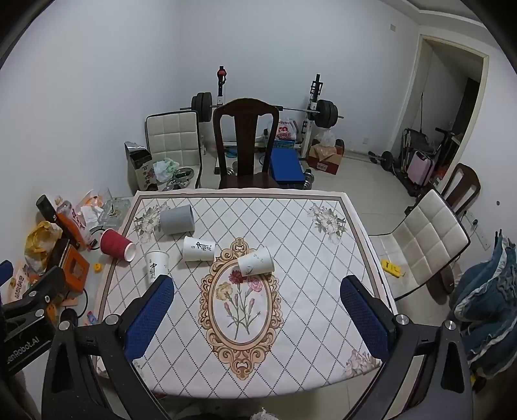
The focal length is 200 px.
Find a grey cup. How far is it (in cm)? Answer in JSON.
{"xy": [178, 219], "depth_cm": 59.0}
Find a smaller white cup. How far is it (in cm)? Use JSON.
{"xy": [157, 260], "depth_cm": 49.7}
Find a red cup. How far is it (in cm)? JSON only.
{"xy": [115, 245], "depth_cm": 50.6}
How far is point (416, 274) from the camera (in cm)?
86.7
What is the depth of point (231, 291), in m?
0.524
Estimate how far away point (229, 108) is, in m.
1.119
